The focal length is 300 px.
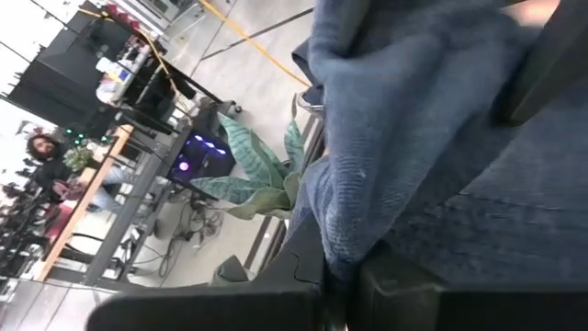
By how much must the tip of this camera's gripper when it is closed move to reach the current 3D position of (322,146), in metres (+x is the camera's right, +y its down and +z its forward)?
(0.042, -0.063, 0.483)

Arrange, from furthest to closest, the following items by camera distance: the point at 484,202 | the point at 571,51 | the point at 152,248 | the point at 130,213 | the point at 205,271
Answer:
the point at 152,248 → the point at 130,213 → the point at 205,271 → the point at 484,202 → the point at 571,51

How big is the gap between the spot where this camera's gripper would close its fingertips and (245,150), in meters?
0.313

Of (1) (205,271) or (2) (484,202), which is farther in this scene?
(1) (205,271)

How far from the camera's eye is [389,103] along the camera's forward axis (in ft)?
0.273

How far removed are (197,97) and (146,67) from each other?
693 millimetres

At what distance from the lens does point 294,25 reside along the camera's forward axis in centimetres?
308.5

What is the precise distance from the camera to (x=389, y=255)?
70 mm

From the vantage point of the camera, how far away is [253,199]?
33.2 centimetres

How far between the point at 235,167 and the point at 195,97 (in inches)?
40.96

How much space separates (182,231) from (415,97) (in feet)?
9.316

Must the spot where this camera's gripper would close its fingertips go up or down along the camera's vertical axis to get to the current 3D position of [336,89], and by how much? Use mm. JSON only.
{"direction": "up", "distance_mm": 42}

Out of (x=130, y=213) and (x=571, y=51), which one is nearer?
(x=571, y=51)

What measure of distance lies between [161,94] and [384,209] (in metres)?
3.023

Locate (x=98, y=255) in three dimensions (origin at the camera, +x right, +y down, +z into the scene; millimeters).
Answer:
(-1566, 683, 2336)

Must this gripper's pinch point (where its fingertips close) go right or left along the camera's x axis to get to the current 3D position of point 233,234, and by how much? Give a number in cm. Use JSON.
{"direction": "left", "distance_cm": 46.0}

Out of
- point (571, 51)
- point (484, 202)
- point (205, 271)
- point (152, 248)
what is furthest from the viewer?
point (152, 248)

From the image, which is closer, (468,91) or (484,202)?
(468,91)

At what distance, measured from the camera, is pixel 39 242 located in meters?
2.226

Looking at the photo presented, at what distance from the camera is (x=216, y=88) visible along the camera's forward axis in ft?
12.515

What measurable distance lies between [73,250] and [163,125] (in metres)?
1.317

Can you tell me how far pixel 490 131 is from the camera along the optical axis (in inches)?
3.94

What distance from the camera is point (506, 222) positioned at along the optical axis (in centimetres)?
11.4

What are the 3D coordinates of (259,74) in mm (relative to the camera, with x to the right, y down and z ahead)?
(-385, -980, 3103)

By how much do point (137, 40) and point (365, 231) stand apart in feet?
9.275

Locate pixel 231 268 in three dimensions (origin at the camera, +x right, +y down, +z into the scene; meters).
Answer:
(-0.092, 0.140, 0.417)

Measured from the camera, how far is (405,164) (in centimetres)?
8.3
